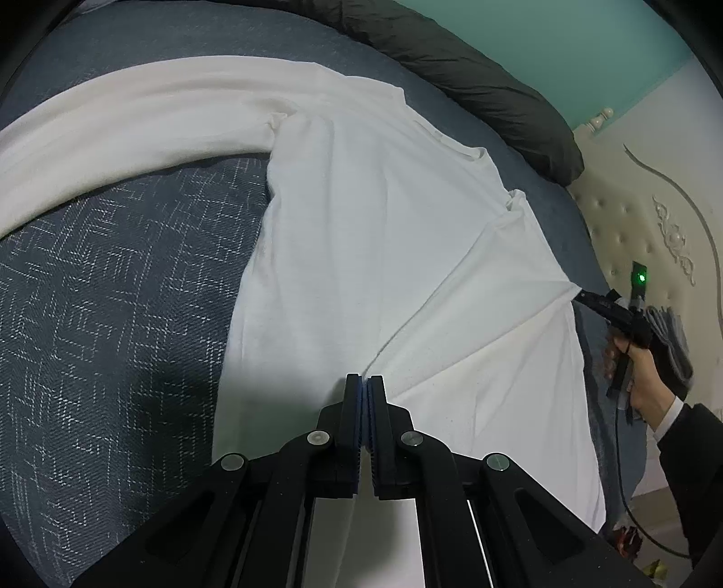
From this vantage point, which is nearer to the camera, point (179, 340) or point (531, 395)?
point (179, 340)

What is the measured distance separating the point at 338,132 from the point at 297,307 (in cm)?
15.4

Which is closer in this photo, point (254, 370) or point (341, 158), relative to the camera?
point (254, 370)

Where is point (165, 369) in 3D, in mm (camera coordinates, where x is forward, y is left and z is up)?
(85, 78, -27)

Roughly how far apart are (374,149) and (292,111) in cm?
7.8

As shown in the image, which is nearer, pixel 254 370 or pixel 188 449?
pixel 188 449

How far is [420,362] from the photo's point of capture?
0.150 meters

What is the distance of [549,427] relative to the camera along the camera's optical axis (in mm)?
208

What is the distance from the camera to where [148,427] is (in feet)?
0.237

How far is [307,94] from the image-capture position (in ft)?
0.644

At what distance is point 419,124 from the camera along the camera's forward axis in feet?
1.017

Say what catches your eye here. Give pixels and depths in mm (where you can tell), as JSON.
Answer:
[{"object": "bed", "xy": [113, 289]}, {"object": "white long-sleeve shirt", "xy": [361, 253], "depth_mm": 158}, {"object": "headboard", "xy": [641, 225]}]

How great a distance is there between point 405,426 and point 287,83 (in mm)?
266

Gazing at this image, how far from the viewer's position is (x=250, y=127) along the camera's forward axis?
0.143m

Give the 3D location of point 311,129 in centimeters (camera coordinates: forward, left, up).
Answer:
(17.1, 3.9, 12.5)

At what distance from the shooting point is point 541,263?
12.36 inches

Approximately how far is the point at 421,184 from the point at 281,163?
13.4cm

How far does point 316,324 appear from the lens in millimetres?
126
